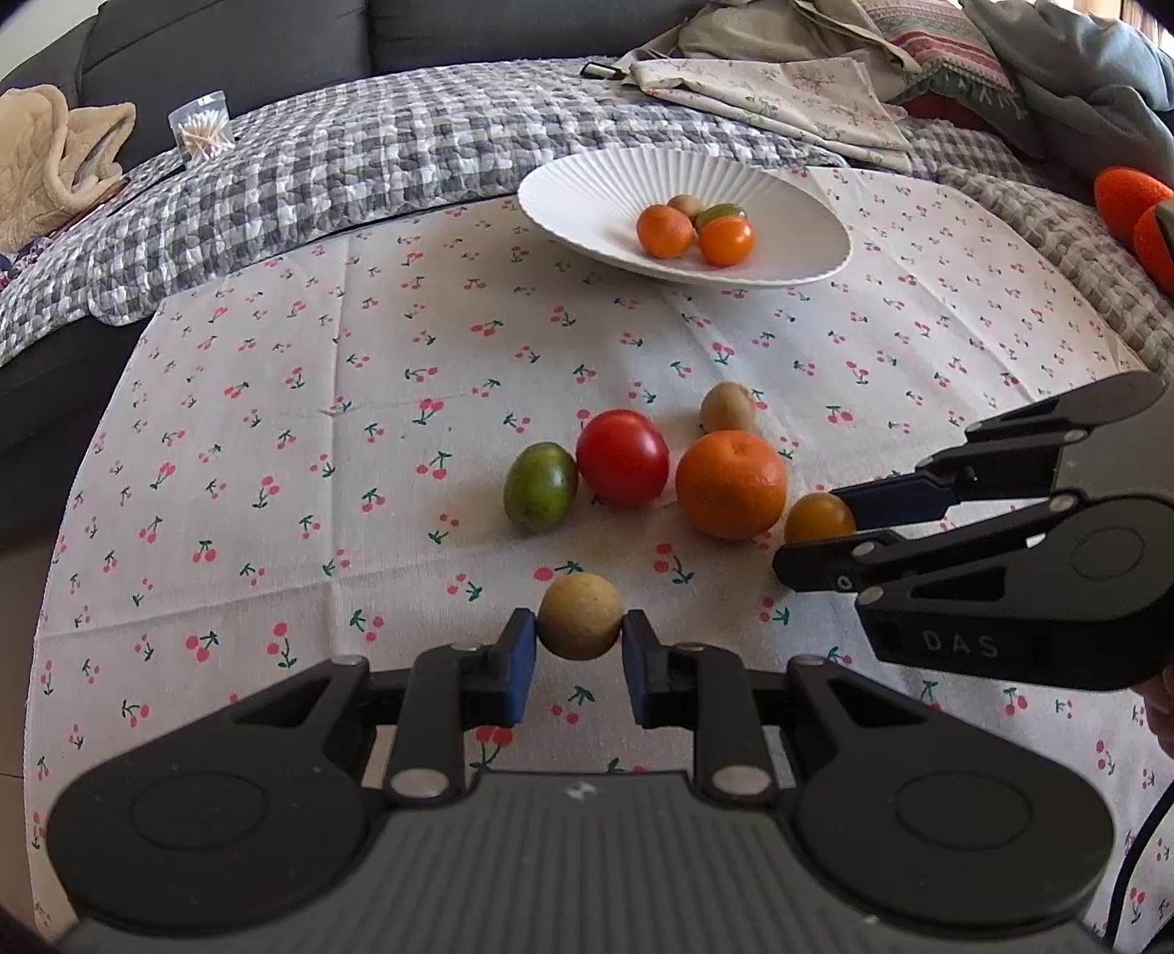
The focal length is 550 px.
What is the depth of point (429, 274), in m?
0.34
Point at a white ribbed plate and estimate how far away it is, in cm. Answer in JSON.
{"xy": [588, 200], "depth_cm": 34.3}
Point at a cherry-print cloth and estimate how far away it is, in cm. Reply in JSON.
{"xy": [287, 492], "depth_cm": 22.9}
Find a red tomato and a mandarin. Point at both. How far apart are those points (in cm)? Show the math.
Red tomato: at (621, 452), depth ≈ 20.5 cm
Mandarin: at (731, 478), depth ≈ 18.9 cm
Gap in the image plane ≈ 4.0 cm
Depth gap = 20.5 - 18.9 = 1.6 cm
Distance = sqrt(gap in the image plane^2 + depth gap^2) = sqrt(4.0^2 + 1.6^2) = 4.3 cm
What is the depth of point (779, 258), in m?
0.31
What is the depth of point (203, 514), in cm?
22.1
